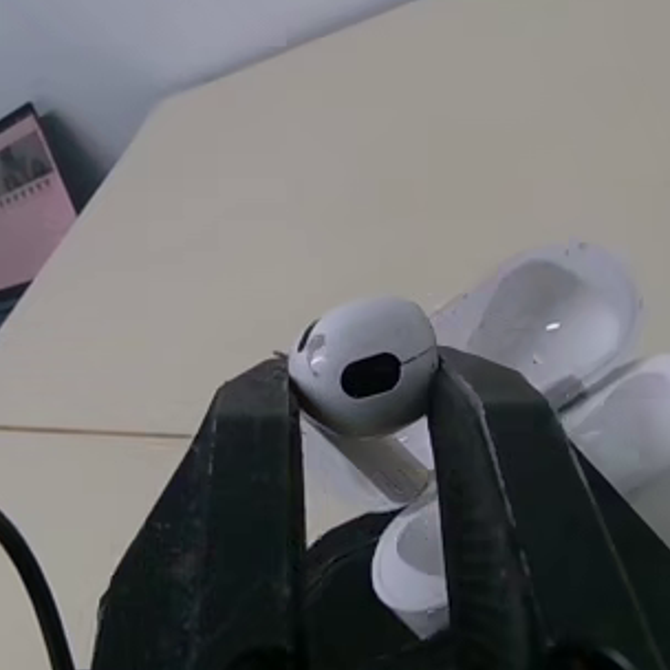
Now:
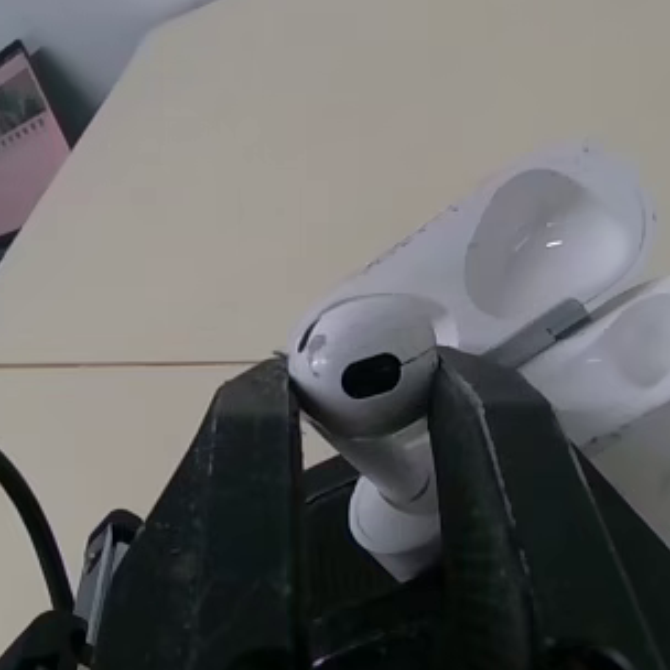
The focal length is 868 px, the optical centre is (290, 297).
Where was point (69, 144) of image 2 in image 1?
[75, 208]
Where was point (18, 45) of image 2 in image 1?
[29, 107]
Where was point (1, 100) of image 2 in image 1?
[8, 159]
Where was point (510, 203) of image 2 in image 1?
moved
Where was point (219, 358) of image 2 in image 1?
hidden
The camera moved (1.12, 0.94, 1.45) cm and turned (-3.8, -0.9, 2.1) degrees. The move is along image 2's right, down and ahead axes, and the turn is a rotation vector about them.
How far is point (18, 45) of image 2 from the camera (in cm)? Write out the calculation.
In image 1: (29, 107)
Lens distortion: small
Corrected for the turn = (29, 107) rotated by (3.8, 0.9, -2.1) degrees = (32, 56)
Parallax in x = 32 - 18 = 14 px
Pixels from centre = 32 - 290 = -258 px
Depth = (focal length * move right - pixels from centre * move ahead) / parallax = (868 * 1.12 - (-258) * 1.45) / 14 = (972.16 - (-374.1)) / 14 = 1346.26 / 14 = 96.2 cm
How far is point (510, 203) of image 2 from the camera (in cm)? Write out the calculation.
In image 1: it moved, so can't triangulate
Depth ~ 10.2 cm
